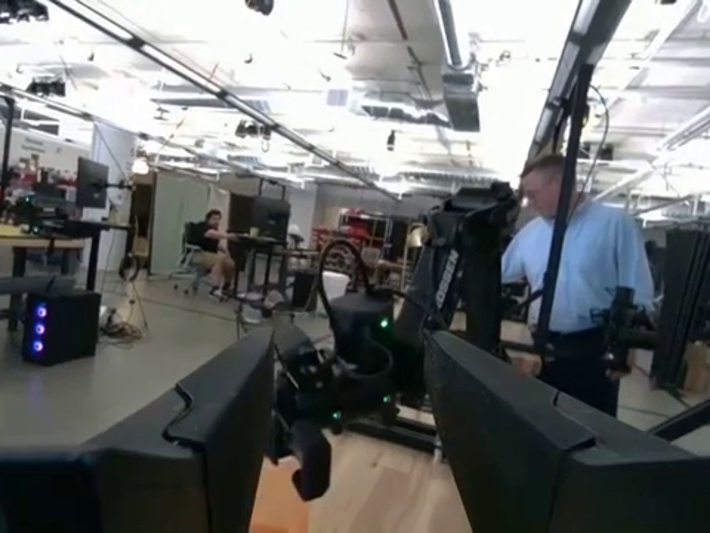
Q: Please tell me whether point (x=509, y=205) or point (x=163, y=165) is farther from the camera. Answer in a sentence.
A: Given point (x=509, y=205) and point (x=163, y=165), the farther one from the lens is point (x=163, y=165).
Q: From this vantage point, how far off is point (x=262, y=255) in meters? Answer in a sentence.
A: From the lens, point (x=262, y=255) is about 5.04 m away.
Q: depth from camera for point (x=221, y=61)
Give it in meters. Answer in a sentence.
A: From where the picture was taken, point (x=221, y=61) is about 4.71 m away.
